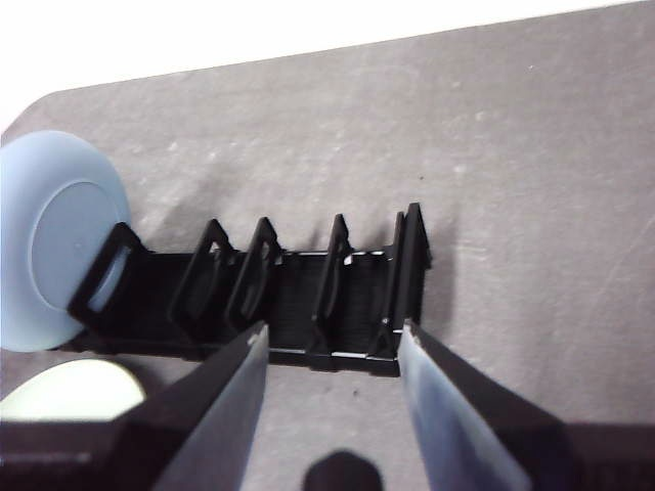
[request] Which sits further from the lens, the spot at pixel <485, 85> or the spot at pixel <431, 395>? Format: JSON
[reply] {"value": "spot at pixel <485, 85>"}
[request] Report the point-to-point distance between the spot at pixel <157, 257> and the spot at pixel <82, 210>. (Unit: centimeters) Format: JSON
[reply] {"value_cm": 10.7}
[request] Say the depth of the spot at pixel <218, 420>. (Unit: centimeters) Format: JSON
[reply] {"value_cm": 8.8}
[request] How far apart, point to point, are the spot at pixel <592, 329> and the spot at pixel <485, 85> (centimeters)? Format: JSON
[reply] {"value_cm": 32.6}
